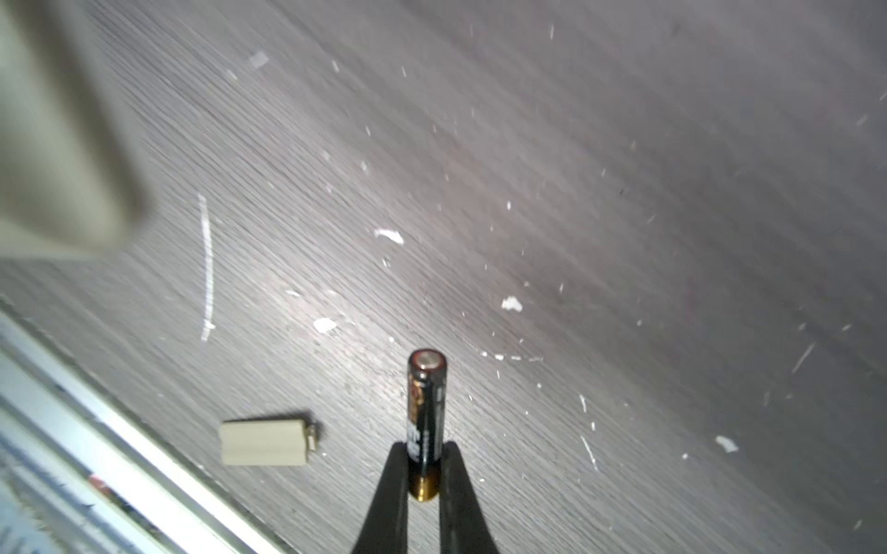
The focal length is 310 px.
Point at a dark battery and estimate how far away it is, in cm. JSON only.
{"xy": [426, 368], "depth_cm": 7.8}
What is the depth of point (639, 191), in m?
0.162
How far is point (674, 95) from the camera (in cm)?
15.7
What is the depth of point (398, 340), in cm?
17.5
